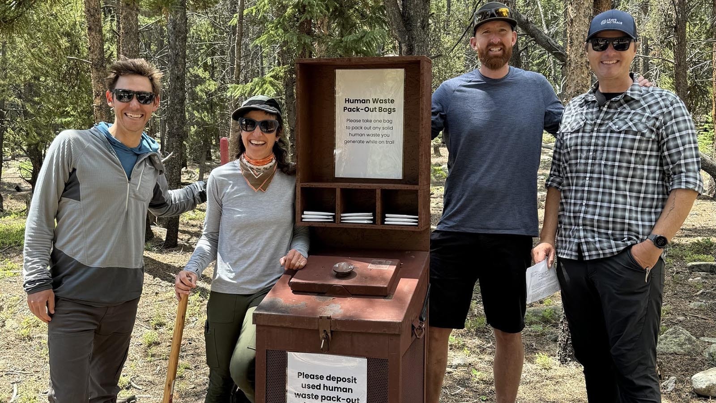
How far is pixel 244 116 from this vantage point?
3.06 meters

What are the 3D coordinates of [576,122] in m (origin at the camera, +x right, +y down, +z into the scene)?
(1.06, -0.38, 2.90)

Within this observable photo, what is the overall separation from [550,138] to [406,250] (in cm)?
2924

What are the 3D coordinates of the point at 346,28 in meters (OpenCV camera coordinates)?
(-0.20, -2.98, 10.31)

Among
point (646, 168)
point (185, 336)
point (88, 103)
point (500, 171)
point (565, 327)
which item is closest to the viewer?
point (646, 168)

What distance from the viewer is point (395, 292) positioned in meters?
2.61

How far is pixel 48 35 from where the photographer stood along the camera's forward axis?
14242mm

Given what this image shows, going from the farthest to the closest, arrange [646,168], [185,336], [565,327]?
[185,336] → [565,327] → [646,168]

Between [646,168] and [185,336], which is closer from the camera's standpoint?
[646,168]

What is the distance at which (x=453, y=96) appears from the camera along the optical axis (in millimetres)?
3309

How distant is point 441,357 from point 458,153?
3.91ft

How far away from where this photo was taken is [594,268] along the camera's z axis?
2.82 meters

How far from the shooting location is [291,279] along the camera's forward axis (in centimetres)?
267

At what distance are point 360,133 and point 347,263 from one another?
2.49 ft

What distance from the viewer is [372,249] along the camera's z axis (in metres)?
3.20

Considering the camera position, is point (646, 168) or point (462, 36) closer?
point (646, 168)

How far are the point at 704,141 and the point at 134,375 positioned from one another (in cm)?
1495

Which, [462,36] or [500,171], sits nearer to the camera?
[500,171]

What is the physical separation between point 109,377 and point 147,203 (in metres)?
0.92

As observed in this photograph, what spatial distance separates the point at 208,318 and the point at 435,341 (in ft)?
4.29

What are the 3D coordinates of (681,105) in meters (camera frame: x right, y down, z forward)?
(1.46, -0.43, 2.70)

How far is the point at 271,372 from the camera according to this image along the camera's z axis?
8.37 feet

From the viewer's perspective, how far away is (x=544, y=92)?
326 cm
